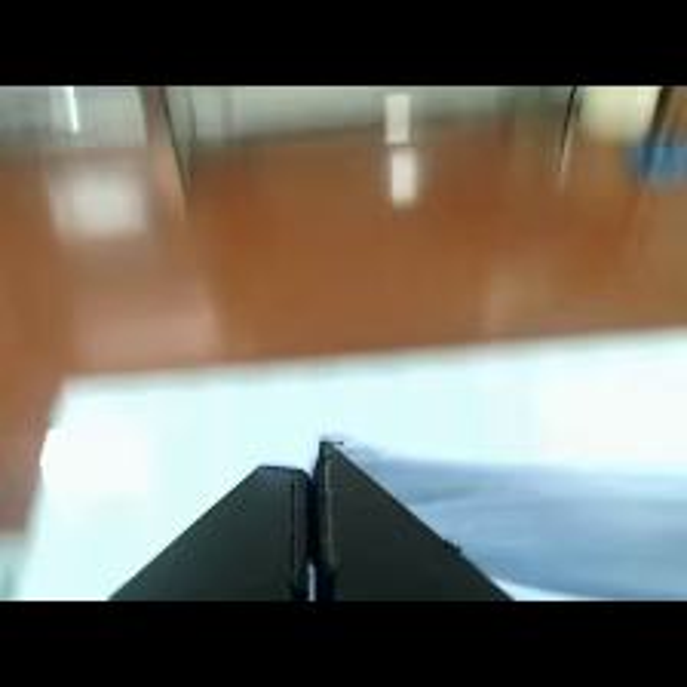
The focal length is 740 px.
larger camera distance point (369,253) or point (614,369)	point (369,253)
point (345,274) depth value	98.6cm
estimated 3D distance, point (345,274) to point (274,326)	13.3cm
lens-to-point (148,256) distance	103.8cm
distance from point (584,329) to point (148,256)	58.9cm
